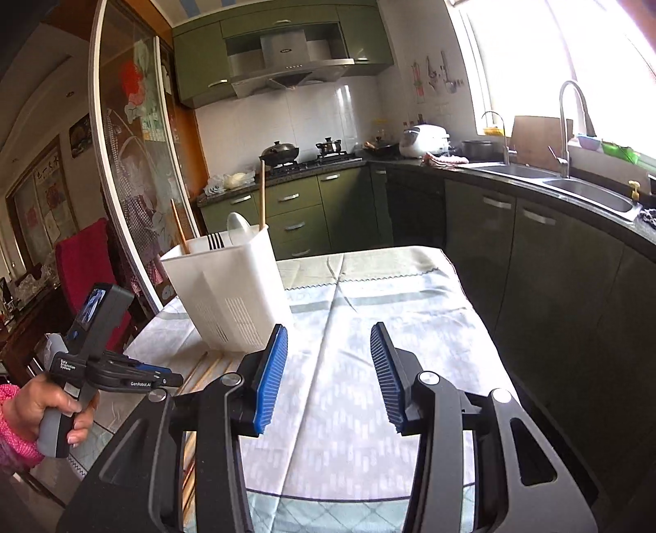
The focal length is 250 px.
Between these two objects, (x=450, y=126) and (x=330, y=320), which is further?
(x=450, y=126)

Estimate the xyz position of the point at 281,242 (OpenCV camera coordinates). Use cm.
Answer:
(-33.4, -21.4, 186.2)

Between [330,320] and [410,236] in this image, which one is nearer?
[330,320]

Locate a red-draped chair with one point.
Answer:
(86,262)

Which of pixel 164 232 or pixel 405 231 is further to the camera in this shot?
pixel 405 231

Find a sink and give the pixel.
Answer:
(574, 184)

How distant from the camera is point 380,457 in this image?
0.172 meters

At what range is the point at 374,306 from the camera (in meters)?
0.367

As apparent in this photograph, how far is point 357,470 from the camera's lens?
0.543ft

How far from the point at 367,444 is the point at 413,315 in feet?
0.627

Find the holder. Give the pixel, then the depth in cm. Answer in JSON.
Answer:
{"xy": [230, 295], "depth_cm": 27.3}

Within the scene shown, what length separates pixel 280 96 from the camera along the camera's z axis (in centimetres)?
183.2

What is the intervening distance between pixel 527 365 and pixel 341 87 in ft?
8.091

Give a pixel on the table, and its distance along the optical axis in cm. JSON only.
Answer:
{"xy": [390, 311], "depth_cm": 34.8}

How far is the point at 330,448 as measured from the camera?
7.47 inches

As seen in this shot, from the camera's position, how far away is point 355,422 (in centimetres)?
21.1

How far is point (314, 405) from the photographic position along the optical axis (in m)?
0.238

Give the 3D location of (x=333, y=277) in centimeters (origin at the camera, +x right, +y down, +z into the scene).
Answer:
(1.5, 1.3, 46.5)

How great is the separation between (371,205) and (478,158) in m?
0.909

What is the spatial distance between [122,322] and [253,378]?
140.4 cm

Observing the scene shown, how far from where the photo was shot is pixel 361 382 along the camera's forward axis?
253 mm
